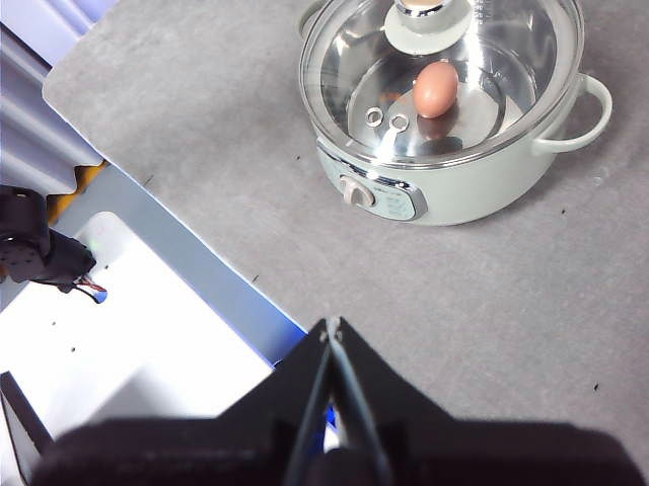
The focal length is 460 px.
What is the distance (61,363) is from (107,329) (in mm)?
69

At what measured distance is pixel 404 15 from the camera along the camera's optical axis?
35.7cm

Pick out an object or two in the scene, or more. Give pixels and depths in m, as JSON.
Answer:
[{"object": "lid", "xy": [507, 82], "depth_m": 0.463}, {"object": "pot", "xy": [477, 192], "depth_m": 0.396}, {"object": "egg", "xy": [436, 90], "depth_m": 0.440}]

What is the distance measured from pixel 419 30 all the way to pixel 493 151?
0.112 meters

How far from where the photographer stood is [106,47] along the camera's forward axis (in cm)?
74.0

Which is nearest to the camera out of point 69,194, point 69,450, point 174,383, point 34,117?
point 69,450

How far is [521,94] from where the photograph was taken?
0.448 metres

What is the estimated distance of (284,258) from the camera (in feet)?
1.704

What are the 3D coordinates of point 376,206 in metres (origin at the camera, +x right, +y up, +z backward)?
(0.042, 0.034, -0.432)

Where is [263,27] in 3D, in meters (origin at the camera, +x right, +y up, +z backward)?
(-0.100, 0.309, -0.662)

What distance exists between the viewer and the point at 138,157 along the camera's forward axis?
0.635 meters

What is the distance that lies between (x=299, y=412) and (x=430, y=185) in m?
0.323

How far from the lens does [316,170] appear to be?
55.1 centimetres

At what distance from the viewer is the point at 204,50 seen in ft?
2.221

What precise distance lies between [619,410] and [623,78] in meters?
0.338

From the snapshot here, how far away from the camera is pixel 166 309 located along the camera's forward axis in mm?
530

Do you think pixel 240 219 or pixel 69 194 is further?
pixel 69 194

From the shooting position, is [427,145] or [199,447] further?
[427,145]
